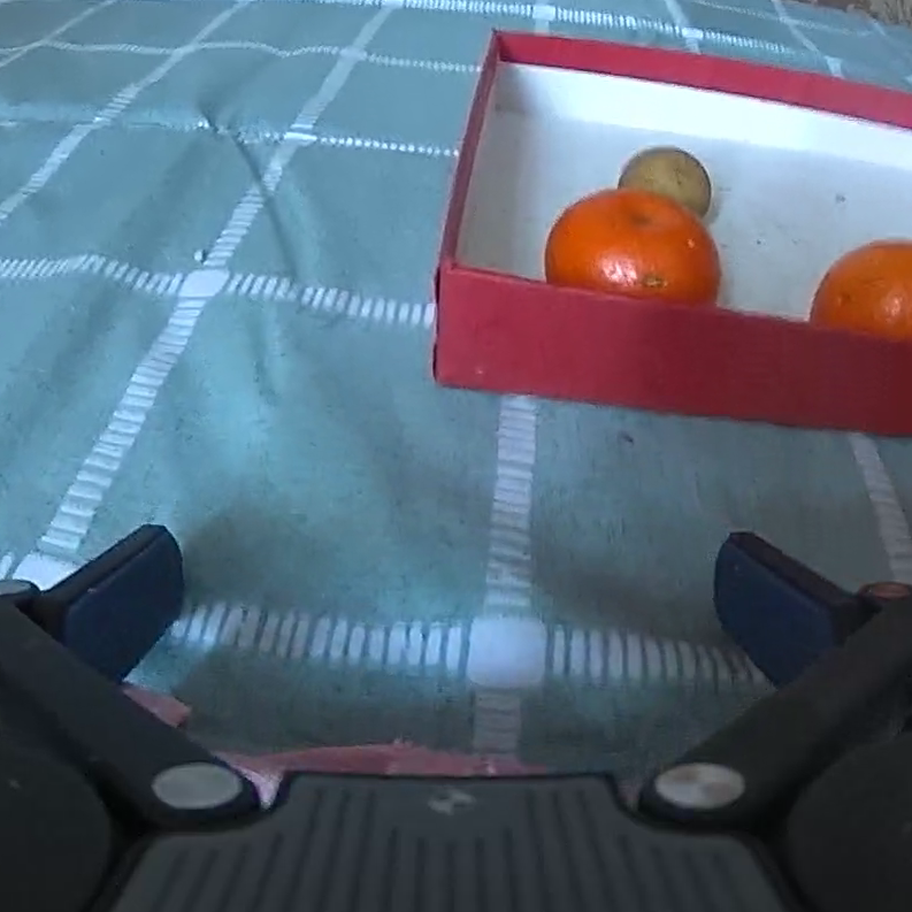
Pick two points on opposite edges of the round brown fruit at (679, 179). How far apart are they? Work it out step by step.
Real size: about 2.8 cm
Opposite edges: (630, 160), (711, 192)
Size in the image = sqrt((711 - 630)^2 + (192 - 160)^2) = 87 px
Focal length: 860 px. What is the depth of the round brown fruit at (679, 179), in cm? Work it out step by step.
Distance from the camera = focal length * real size / size in the image = 860 * 2.8 / 87 = 27.7 cm
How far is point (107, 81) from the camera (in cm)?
36.2
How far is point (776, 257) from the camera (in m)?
0.26
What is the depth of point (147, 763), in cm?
6.2
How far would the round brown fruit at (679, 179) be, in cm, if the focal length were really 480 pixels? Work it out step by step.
Distance from the camera = focal length * real size / size in the image = 480 * 2.8 / 87 = 15.4 cm
